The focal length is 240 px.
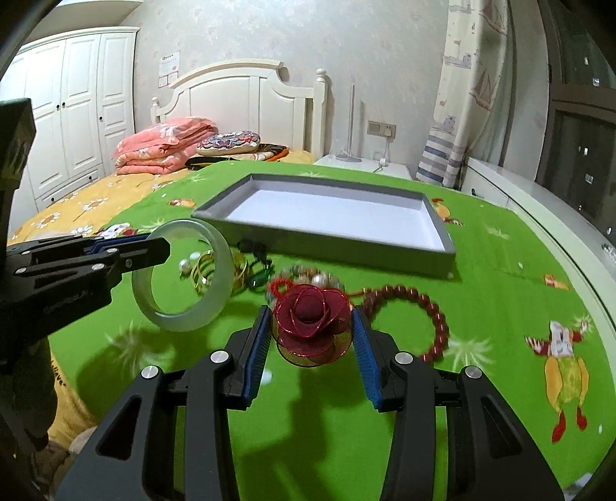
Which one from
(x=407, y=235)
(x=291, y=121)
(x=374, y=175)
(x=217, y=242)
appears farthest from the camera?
(x=291, y=121)

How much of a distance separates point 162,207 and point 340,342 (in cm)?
38.4

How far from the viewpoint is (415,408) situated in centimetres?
5.0

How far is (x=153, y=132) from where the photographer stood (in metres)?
1.134

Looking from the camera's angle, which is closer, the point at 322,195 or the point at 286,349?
the point at 286,349

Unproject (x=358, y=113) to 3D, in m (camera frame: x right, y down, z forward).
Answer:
(0.291, -0.854, 1.236)

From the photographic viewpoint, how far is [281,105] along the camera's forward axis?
4.254 ft

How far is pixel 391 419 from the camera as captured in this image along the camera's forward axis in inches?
4.48

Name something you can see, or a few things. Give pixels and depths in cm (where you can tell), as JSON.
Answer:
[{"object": "dark red bead bracelet", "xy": [435, 312]}, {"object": "mixed bead bracelet", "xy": [320, 278]}, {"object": "small pearl", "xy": [184, 264], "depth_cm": 21.4}, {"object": "red rose", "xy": [312, 320], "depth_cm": 10.7}]

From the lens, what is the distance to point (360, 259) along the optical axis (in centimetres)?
22.9

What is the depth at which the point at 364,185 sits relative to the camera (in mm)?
355

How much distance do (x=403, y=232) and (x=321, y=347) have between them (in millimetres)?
233

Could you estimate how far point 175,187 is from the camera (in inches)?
16.85

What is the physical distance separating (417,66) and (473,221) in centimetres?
125.3

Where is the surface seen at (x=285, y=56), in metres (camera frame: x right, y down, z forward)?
(-0.155, -1.265, 1.123)

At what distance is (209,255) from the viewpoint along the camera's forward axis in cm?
22.1

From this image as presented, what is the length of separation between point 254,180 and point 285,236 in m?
0.200

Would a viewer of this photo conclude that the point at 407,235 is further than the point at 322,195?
No
